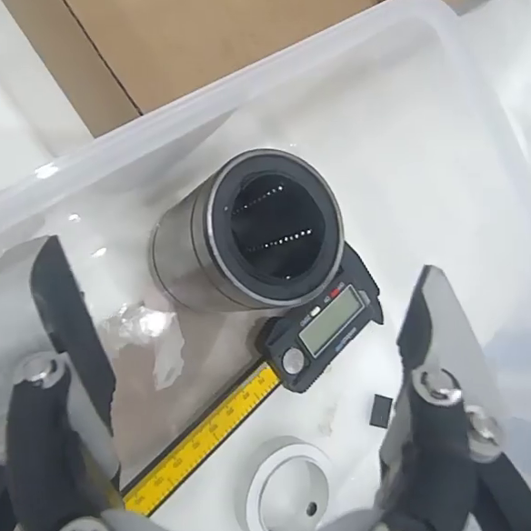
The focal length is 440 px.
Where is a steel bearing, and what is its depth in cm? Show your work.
Location: (185, 258)
Edge pixels: (201, 185), (300, 305)
Size in pixels = sqrt((300 - 201)^2 + (305 - 185)^2) = 156 px
Physical size: about 5.0 cm
Distance from the camera = focal length * physical size / size in pixels = 440 * 5.0 / 156 = 14.1 cm
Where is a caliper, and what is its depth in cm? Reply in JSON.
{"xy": [329, 325], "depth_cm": 21.3}
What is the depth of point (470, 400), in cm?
8.9
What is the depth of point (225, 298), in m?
0.144
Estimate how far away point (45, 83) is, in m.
0.176
